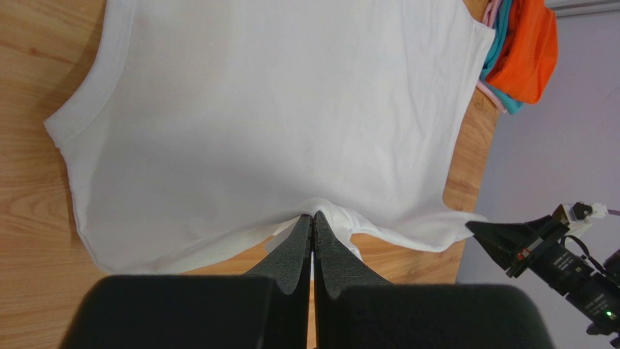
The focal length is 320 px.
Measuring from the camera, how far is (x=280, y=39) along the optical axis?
0.870 ft

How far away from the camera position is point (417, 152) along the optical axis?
49.1cm

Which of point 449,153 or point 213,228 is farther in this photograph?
point 449,153

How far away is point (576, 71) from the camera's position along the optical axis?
731 mm

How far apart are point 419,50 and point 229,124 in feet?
1.03

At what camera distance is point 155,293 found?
32mm

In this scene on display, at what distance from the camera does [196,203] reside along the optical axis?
236 millimetres

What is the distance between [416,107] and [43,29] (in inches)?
16.36

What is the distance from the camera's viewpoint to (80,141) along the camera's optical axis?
17.3cm

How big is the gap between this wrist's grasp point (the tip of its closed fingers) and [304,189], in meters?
0.17

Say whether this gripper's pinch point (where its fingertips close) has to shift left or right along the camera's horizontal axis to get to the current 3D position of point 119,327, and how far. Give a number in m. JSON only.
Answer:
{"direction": "left", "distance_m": 0.018}

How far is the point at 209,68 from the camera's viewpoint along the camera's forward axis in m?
0.22

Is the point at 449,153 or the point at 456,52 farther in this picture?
the point at 449,153

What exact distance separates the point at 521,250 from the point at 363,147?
11.09 inches

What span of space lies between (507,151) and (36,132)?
89.8 cm

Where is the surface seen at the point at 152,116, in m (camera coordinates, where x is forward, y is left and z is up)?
(0.201, 0.104, 0.039)

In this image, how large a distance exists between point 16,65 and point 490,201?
2.924 ft

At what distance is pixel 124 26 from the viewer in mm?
181

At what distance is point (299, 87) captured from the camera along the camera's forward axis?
0.29m

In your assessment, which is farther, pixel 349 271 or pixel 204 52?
pixel 204 52

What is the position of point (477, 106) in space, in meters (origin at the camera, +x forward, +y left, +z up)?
(0.649, -0.339, 0.147)

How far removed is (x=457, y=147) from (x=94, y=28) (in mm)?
595

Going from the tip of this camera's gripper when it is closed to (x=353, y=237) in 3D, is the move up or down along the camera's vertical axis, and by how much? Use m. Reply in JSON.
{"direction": "down", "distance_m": 0.059}

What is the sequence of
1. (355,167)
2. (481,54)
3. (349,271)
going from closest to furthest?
(349,271)
(355,167)
(481,54)

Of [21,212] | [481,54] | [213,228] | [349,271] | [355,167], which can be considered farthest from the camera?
[481,54]

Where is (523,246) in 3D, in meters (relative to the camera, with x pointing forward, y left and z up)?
(0.446, -0.300, -0.099)

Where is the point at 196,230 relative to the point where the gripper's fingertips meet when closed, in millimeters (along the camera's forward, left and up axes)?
(90, 89, -22)
